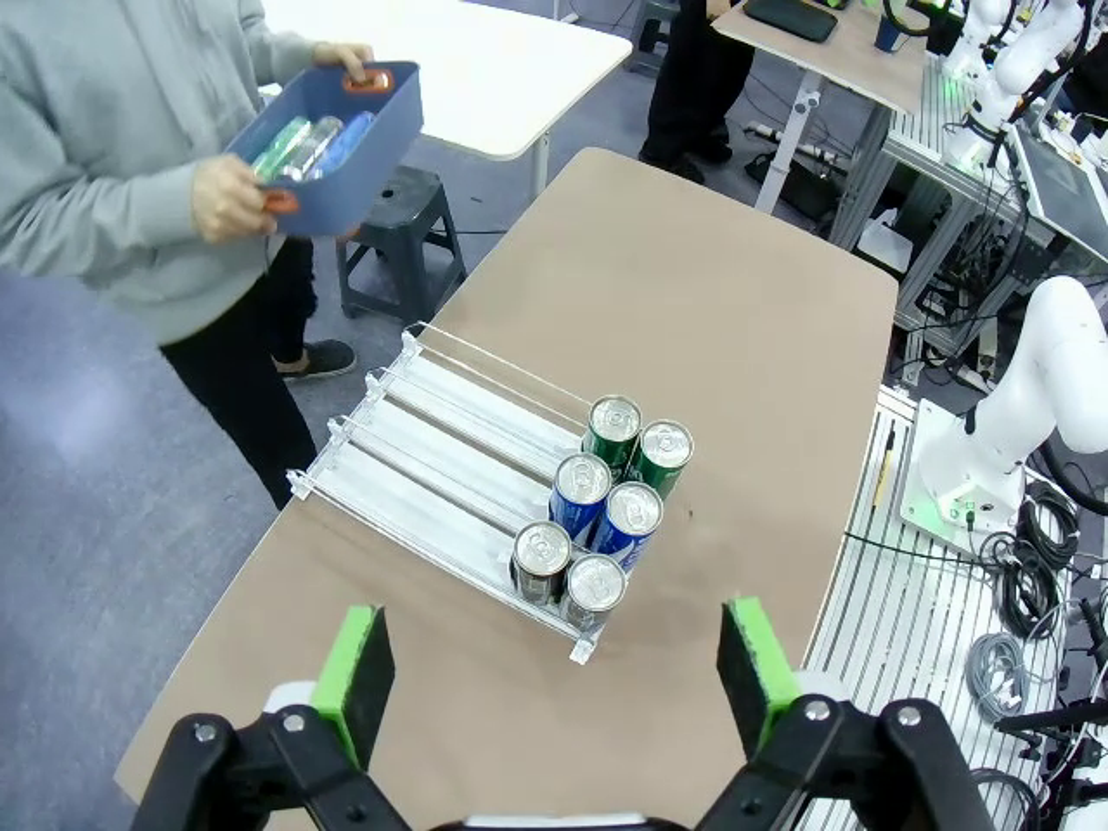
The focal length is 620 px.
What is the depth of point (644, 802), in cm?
54.1
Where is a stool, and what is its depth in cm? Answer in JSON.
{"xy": [409, 208], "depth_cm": 160.9}
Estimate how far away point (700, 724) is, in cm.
58.4
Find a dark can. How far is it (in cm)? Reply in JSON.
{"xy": [663, 450], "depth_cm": 58.1}
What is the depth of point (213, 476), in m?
1.615
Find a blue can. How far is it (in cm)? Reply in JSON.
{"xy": [582, 480], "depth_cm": 55.9}
